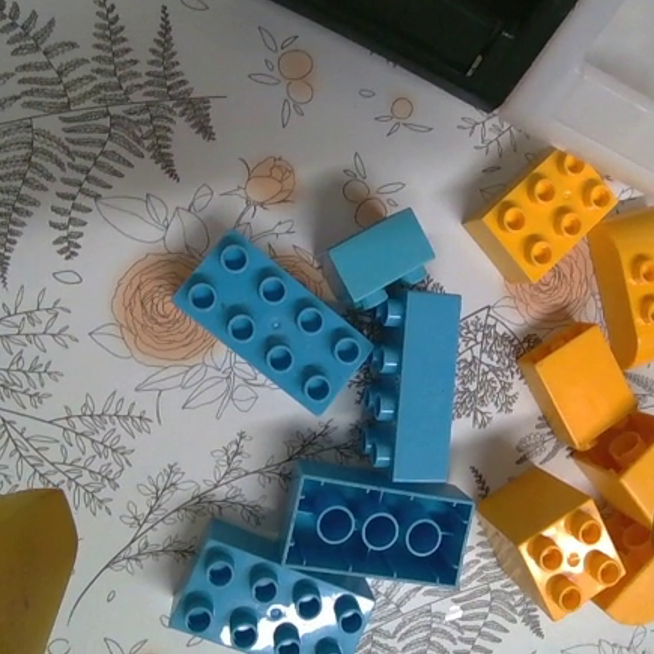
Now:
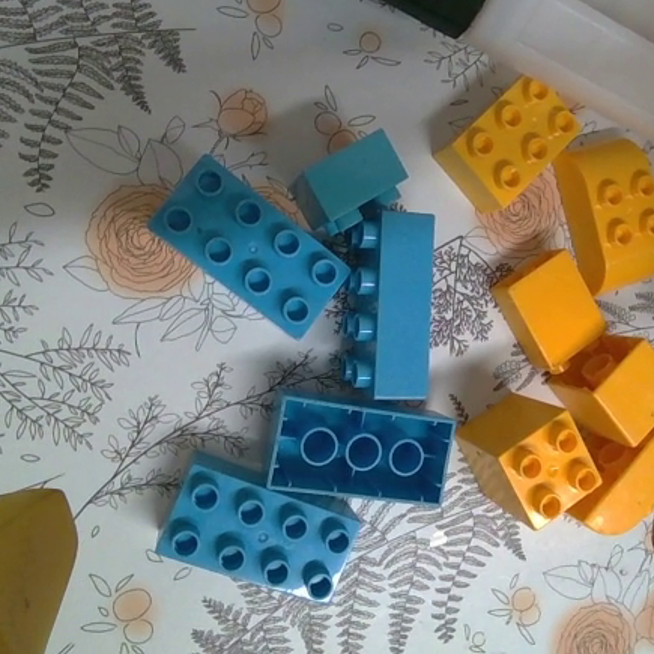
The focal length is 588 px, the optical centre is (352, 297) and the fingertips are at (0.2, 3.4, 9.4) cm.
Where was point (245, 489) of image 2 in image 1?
[260, 565]
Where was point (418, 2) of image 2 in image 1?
[451, 78]
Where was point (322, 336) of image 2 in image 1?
[343, 406]
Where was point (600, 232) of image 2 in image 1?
[633, 306]
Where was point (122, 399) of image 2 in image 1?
[142, 465]
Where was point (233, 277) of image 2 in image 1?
[255, 353]
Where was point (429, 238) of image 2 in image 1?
[455, 315]
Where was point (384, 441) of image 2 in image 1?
[401, 520]
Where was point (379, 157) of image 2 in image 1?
[407, 236]
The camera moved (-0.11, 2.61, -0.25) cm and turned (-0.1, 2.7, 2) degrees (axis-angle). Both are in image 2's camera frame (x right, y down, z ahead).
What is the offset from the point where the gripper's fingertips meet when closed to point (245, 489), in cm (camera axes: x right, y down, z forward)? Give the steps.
Same point in image 1: (260, 565)
Lens distortion: small
Without the rotation = (260, 565) rotated by (0.1, -2.7, -2) degrees = (241, 569)
Disparity in y = 569 - 489 = 80 px
Pixels from centre = 569 - 297 = 272 px
Depth = (focal length * move down - pixels from centre * move ahead) / disparity = (588 * 2.61 - 272 * (-0.25)) / 80 = (1534.68 - (-68)) / 80 = 1602.68 / 80 = 20.0 cm
Right of the camera = (x - centre x) * depth / focal length = (245 - 352) * 20.0 / 588 = -3.6 cm
Down from the camera = (y - centre y) * depth / focal length = (489 - 297) * 20.0 / 588 = 6.5 cm
Offset = (right, down, depth) - fingertips = (-3.6, 6.5, 20.0) - (0.2, 3.4, 9.4) = (-3.8, 3.1, 10.6) cm
Between the fingers? no
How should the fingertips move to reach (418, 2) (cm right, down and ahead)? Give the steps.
Same point in image 1: (451, 78)
Lens distortion: small
Without the rotation = (451, 78) rotated by (0.1, -2.7, -2) degrees = (415, 75)
Disparity in y = 75 - 2 = 73 px
Pixels from centre = 75 - 297 = -222 px
Depth = (focal length * move down - pixels from centre * move ahead) / disparity = (588 * 2.61 - (-222) * (-0.25)) / 73 = (1534.68 - 55.5) / 73 = 1479.18 / 73 = 20.3 cm
Right of the camera = (x - centre x) * depth / focal length = (418 - 352) * 20.3 / 588 = 2.3 cm
Down from the camera = (y - centre y) * depth / focal length = (2 - 297) * 20.3 / 588 = -10.2 cm
Offset = (right, down, depth) - fingertips = (2.3, -10.2, 20.3) - (0.2, 3.4, 9.4) = (2.1, -13.6, 10.9) cm
Between the fingers? no
